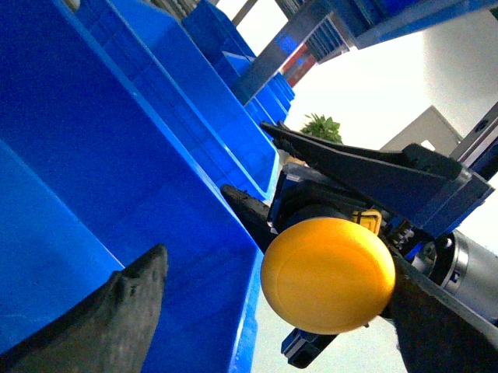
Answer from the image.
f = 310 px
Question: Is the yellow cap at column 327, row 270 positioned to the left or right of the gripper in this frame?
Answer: Right.

